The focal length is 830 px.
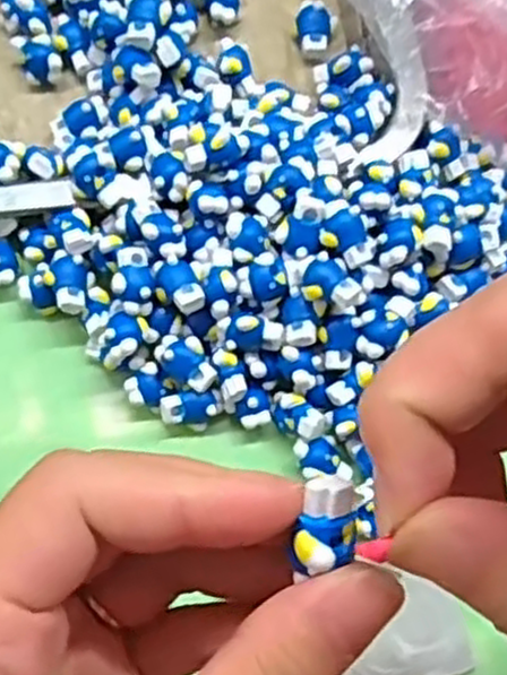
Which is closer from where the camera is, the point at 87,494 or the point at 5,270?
the point at 87,494

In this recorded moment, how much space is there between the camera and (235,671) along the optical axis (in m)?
0.14

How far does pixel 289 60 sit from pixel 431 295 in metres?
0.12

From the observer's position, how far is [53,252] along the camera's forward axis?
0.972 feet

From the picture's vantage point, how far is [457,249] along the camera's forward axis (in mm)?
303

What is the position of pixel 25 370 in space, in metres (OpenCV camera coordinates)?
(-0.082, 0.012, 0.294)

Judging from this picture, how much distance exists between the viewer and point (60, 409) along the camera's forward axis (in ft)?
0.95

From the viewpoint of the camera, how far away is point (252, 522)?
5.69 inches

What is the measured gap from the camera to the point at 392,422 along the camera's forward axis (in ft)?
0.45

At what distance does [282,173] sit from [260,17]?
99mm

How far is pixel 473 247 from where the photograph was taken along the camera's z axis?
0.30 meters

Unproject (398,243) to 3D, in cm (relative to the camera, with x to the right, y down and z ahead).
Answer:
(4.8, -3.0, 29.3)

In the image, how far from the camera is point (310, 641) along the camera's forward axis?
0.14 meters

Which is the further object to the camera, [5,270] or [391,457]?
[5,270]

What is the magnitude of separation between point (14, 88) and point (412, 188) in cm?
15.8

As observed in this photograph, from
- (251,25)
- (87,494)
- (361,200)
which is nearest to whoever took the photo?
(87,494)

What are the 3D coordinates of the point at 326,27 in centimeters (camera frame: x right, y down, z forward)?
(2.7, -11.9, 35.5)

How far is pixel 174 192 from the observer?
0.30 metres

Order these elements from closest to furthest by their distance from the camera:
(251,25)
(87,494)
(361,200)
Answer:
1. (87,494)
2. (361,200)
3. (251,25)

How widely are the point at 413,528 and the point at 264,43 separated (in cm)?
26.6

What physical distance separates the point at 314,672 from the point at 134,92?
0.24m

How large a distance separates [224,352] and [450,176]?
113mm
